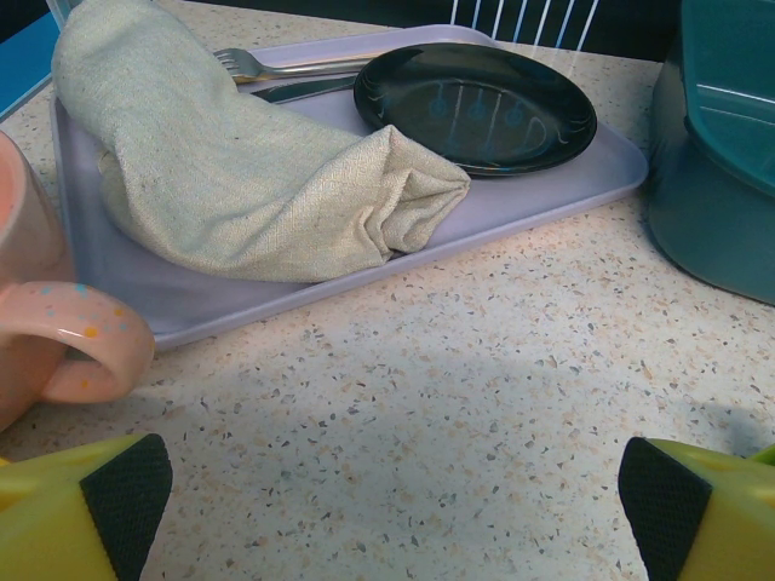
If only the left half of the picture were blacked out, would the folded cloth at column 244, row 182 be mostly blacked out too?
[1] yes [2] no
[1] yes
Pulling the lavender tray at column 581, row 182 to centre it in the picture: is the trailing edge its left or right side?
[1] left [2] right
[2] right
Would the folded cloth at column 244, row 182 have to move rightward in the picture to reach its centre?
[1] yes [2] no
[1] yes
